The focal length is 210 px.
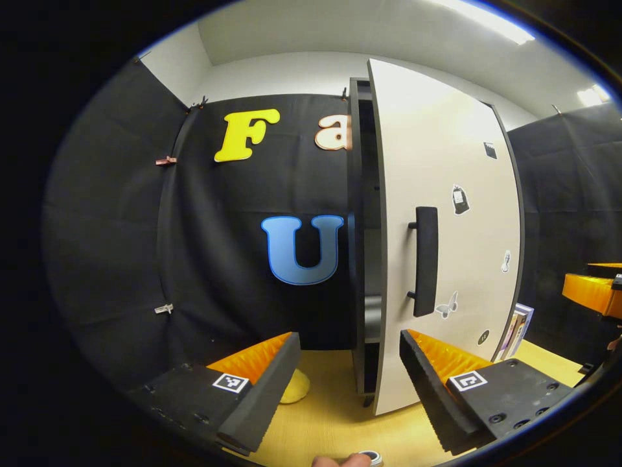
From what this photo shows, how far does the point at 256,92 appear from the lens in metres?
0.850

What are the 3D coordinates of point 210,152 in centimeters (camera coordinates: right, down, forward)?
(-48.2, -42.0, 81.8)

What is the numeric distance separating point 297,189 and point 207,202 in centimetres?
39.7

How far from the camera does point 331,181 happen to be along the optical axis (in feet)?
2.604

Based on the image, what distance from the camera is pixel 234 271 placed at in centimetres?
78.9

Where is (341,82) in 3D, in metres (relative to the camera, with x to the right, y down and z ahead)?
(0.117, -0.961, 0.864)

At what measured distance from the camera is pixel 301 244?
78.4 cm

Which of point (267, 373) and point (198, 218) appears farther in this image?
point (198, 218)

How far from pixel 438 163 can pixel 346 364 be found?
0.765m

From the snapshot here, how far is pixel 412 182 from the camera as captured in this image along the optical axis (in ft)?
0.851

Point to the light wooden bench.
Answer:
(336, 415)

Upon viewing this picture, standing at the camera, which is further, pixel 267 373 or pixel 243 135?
pixel 243 135

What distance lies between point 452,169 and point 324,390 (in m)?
0.736

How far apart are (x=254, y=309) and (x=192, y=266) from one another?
0.334 m

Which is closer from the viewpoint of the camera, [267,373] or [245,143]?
[267,373]

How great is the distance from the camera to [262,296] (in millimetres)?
783

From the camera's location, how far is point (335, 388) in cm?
47.3

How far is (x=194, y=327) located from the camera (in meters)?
0.744
